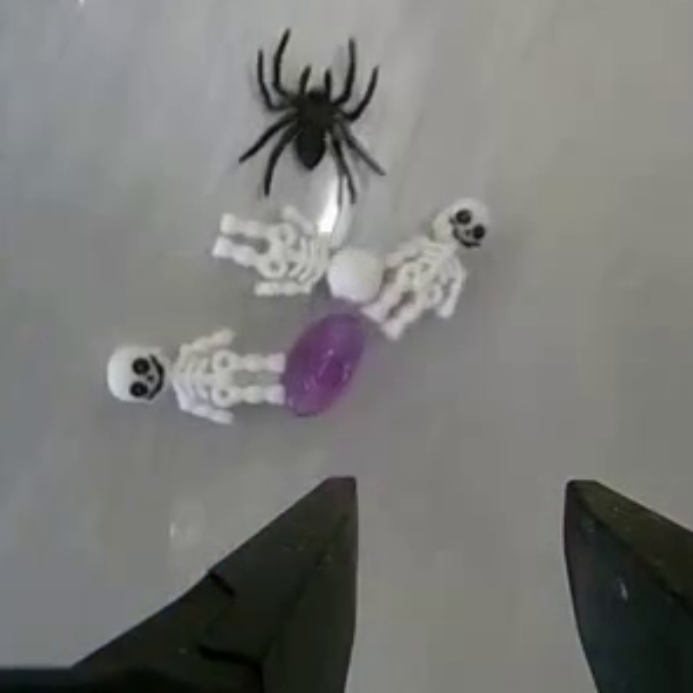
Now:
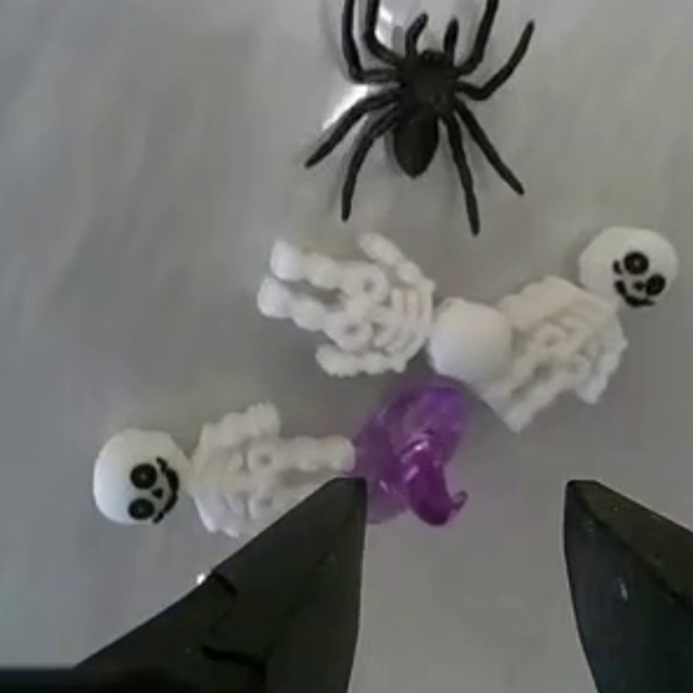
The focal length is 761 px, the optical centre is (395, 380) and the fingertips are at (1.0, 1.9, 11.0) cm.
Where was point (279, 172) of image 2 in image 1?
[220, 167]
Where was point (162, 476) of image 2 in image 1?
[153, 367]
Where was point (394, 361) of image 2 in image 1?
[303, 287]
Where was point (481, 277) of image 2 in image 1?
[362, 234]
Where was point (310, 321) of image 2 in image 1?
[245, 260]
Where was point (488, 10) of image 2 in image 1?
[351, 64]
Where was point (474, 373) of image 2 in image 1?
[359, 295]
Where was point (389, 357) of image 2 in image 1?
[300, 284]
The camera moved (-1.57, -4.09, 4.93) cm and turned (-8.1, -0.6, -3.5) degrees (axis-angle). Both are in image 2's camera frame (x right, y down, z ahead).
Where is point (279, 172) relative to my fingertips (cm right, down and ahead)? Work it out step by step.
Match in image 1: (220, 167)
Lens distortion: small
Corrected for the turn = (220, 167) rotated by (8.1, 0.6, 3.5) degrees = (237, 35)
Shift in y = 35 − 172 = -137 px
Pixels from centre = 35 − 380 = -345 px
Depth = (focal length × move down − pixels from centre × move ahead) / shift = (761 × (-4.09) − (-345) × 4.93) / (-137) = (-3112.49 − (-1700.85)) / (-137) = -1411.64 / (-137) = 10.3 cm
Right of the camera = (x − centre x) × depth / focal length = (279 − 395) × 10.3 / 761 = -1.6 cm
Down from the camera = (y − centre y) × depth / focal length = (172 − 380) × 10.3 / 761 = -2.8 cm
From the fingertips = (right, down, depth) − fingertips = (-1.6, -2.8, 10.3) − (1.0, 1.9, 11.0) = (-2.6, -4.7, -0.7) cm
Between the fingers? no
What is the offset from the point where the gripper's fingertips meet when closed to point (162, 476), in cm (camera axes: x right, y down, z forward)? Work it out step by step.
Match in image 1: (153, 367)
Lens distortion: small
Corrected for the turn = (153, 367) rotated by (8.1, 0.6, 3.5) degrees = (163, 244)
Shift in y = 244 − 476 = -232 px
Pixels from centre = 244 − 380 = -136 px
Depth = (focal length × move down − pixels from centre × move ahead) / shift = (761 × (-4.09) − (-136) × 4.93) / (-232) = (-3112.49 − (-670.48)) / (-232) = -2442.01 / (-232) = 10.5 cm
Right of the camera = (x − centre x) × depth / focal length = (162 − 395) × 10.5 / 761 = -3.2 cm
Down from the camera = (y − centre y) × depth / focal length = (476 − 380) × 10.5 / 761 = 1.3 cm
From the fingertips = (right, down, depth) − fingertips = (-3.2, 1.3, 10.5) − (1.0, 1.9, 11.0) = (-4.2, -0.6, -0.5) cm
Between the fingers? maybe
